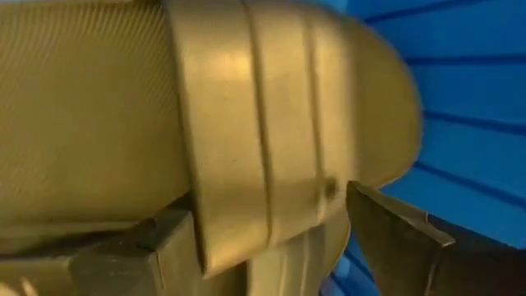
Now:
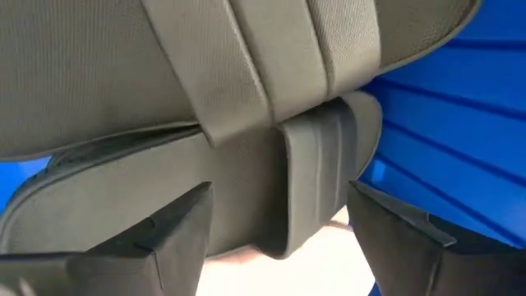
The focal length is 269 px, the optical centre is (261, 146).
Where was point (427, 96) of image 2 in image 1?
hidden
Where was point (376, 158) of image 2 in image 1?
[343, 256]
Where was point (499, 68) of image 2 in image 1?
[460, 200]
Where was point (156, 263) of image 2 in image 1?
on the gripper
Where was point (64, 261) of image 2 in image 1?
on the gripper
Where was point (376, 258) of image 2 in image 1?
on the gripper
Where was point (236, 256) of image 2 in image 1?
out of view
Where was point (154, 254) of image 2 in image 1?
on the gripper
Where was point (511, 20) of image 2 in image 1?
[468, 160]
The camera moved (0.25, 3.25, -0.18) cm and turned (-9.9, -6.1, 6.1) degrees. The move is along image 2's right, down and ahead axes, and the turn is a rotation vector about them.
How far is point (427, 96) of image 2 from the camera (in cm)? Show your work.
In image 1: hidden, so can't triangulate
Estimated depth ≈ 17.8 cm
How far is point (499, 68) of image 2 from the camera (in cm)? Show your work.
In image 1: (460, 200)
Lens distortion: small
Without the rotation = (460, 200) rotated by (9.9, 6.1, -6.1) degrees = (508, 131)
Shift in y = 131 - 68 = 63 px
Pixels from centre = 131 - 146 = -15 px
Depth = (focal length × move down - pixels from centre × move ahead) / shift = (269 × 3.25 - (-15) × (-0.18)) / 63 = (874.25 - 2.7) / 63 = 871.55 / 63 = 13.8 cm
